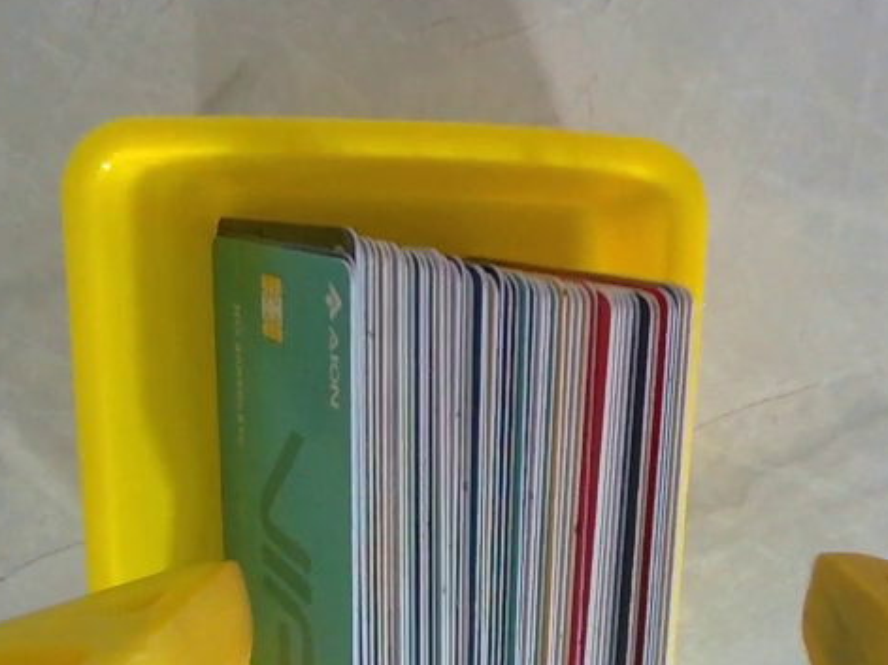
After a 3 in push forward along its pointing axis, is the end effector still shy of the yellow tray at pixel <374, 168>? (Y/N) N.
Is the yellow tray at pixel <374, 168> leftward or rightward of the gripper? left
